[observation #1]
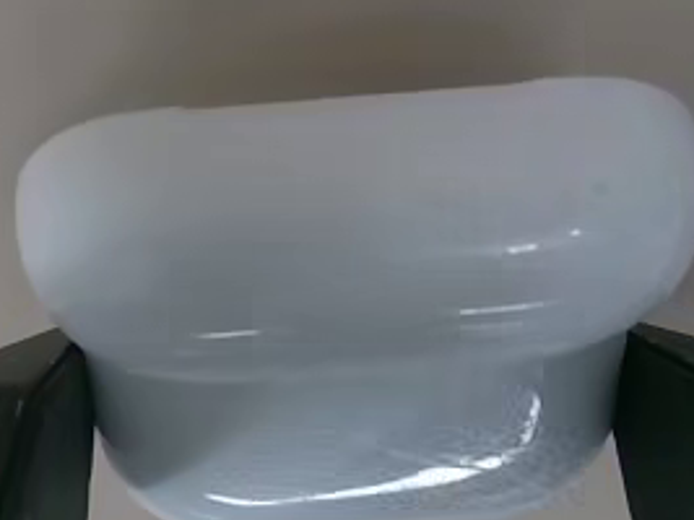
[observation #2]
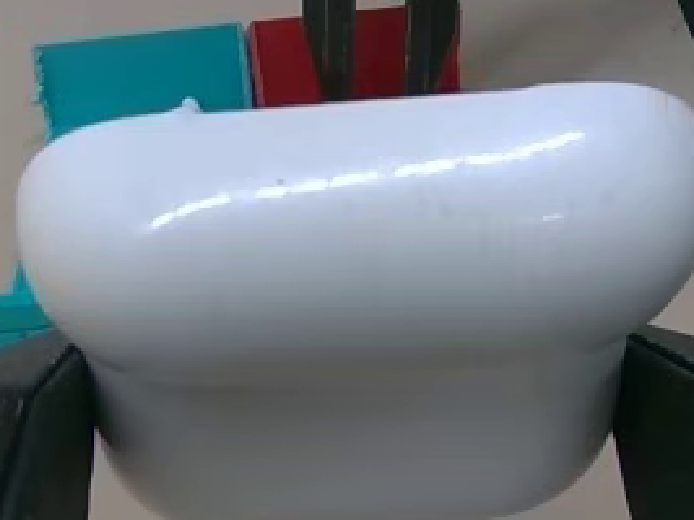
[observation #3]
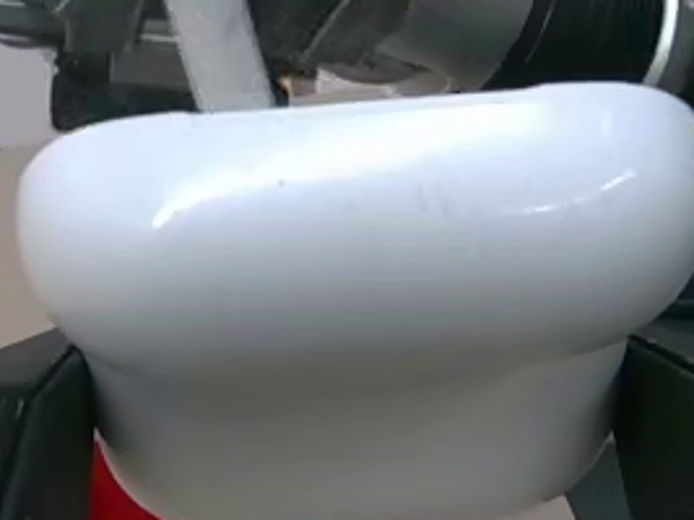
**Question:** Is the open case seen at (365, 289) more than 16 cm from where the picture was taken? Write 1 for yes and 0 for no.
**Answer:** 0

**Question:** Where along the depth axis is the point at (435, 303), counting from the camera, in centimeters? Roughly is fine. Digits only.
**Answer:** 8

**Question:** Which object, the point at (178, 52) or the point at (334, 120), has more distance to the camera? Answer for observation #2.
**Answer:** point at (178, 52)

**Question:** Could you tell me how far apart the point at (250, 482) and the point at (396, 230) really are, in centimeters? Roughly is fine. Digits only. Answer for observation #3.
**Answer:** 3

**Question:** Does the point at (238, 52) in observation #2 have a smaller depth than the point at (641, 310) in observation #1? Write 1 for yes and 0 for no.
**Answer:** 0

